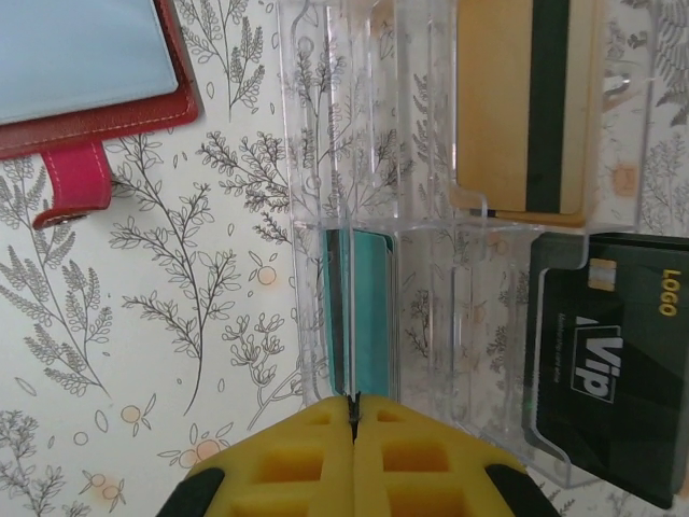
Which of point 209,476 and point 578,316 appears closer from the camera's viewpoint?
point 209,476

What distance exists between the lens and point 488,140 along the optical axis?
15.5cm

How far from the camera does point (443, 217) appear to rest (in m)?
0.230

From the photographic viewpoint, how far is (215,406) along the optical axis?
207 millimetres

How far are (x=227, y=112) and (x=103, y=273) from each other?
0.088 m

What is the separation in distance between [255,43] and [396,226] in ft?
0.356

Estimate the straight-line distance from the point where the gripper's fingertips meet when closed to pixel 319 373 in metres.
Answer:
0.132

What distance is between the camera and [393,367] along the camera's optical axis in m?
0.178

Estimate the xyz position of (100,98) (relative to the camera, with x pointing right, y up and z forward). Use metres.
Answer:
(-0.095, 0.062, 0.161)

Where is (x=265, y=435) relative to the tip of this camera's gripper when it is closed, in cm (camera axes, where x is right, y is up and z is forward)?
(-1.6, 0.5, -2.0)

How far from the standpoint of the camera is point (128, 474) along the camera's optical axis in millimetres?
199

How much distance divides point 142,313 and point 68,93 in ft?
0.307

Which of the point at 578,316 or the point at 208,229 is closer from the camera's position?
the point at 578,316

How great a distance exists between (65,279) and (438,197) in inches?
7.12

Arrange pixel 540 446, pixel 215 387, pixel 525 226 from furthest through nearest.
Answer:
pixel 215 387 > pixel 540 446 > pixel 525 226

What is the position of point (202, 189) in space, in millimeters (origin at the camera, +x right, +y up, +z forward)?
(-65, 31, 188)

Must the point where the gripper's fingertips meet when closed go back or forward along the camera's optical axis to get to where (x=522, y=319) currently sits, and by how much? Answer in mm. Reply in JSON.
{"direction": "forward", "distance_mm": 79}

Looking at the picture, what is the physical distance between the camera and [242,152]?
0.190 metres

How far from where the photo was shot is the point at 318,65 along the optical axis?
0.194 meters

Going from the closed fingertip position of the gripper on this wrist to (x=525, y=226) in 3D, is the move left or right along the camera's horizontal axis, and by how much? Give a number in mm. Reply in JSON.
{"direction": "right", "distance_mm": 64}

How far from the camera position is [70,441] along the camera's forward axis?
0.188 meters

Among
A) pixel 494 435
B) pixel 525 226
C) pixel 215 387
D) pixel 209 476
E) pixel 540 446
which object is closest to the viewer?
pixel 209 476

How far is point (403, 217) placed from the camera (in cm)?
22.1

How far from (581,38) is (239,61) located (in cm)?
13.3

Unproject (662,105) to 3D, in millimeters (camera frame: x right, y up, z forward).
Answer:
(203, 99, 268)

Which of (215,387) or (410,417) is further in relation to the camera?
(215,387)

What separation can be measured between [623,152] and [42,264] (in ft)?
1.062
